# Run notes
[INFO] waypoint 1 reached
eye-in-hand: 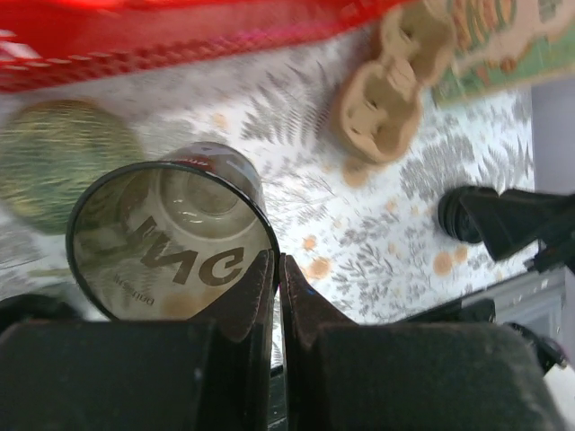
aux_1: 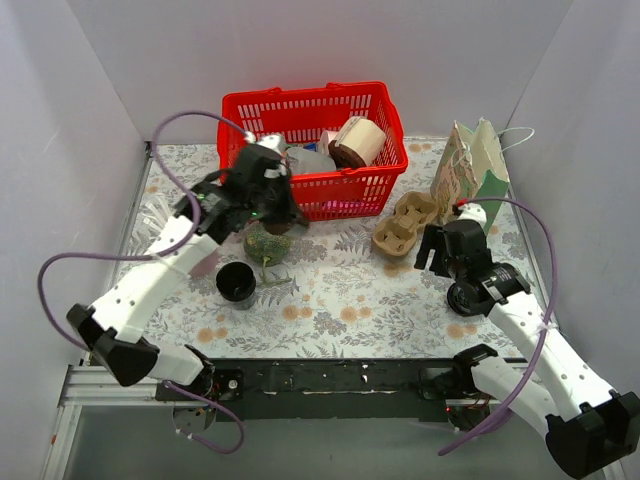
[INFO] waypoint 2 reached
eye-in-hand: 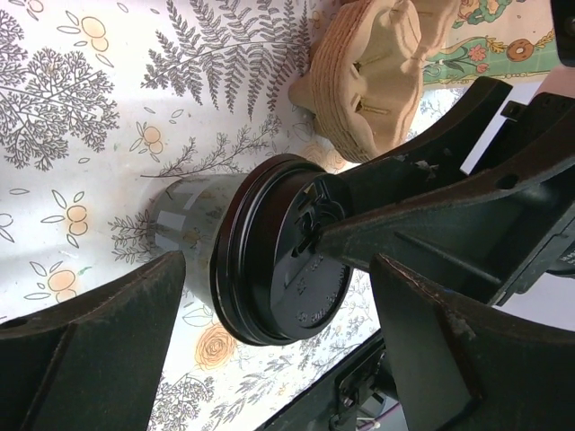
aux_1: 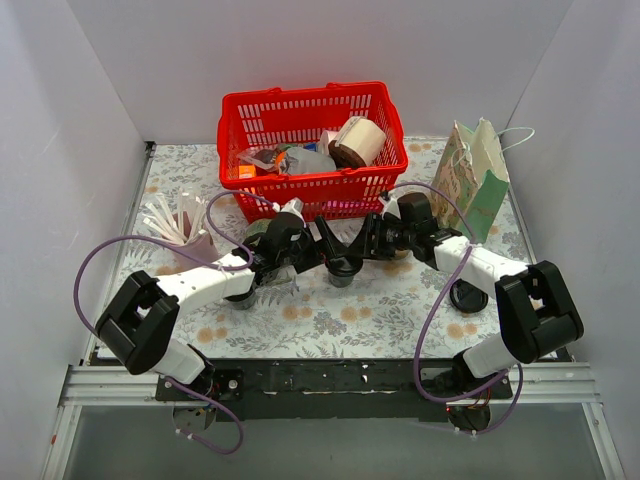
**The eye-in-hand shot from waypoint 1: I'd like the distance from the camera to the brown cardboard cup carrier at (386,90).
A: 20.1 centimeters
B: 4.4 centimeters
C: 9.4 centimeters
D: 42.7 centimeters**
D

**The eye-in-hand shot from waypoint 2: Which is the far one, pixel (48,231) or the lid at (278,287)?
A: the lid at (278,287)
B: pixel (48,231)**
B

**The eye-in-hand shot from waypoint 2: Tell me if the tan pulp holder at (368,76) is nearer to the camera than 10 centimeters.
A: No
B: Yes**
A

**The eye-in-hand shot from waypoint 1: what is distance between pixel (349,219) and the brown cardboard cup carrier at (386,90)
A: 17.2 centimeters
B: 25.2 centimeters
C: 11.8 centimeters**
A

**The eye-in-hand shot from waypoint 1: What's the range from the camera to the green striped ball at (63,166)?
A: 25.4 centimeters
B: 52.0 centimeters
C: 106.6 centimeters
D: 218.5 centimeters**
A

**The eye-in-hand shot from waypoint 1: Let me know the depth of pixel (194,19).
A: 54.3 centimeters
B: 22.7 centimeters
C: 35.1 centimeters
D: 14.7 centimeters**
B

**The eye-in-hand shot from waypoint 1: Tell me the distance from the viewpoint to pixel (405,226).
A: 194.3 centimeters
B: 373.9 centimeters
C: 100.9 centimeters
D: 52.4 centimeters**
D

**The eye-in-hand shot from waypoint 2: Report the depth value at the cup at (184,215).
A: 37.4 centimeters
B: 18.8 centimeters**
B

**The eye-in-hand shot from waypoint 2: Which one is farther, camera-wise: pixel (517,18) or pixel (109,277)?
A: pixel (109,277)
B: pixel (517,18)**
B

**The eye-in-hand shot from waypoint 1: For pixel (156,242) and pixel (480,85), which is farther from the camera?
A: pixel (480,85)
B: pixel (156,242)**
A

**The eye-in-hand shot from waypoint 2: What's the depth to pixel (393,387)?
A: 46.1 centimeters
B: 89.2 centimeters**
A

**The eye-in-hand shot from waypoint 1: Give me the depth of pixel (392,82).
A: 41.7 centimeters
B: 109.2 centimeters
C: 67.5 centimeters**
A

